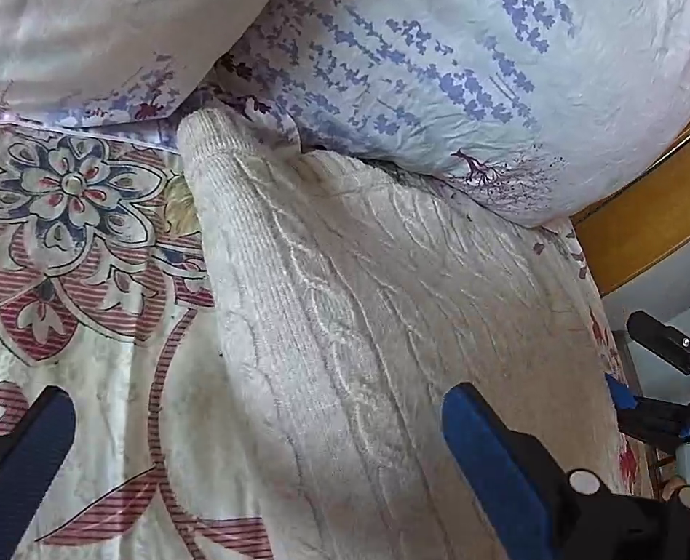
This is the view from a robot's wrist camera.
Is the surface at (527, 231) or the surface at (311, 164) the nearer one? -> The surface at (311, 164).
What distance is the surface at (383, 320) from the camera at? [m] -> 0.140 metres.
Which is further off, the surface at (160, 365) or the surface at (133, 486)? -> The surface at (160, 365).
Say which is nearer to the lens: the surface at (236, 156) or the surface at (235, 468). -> The surface at (235, 468).
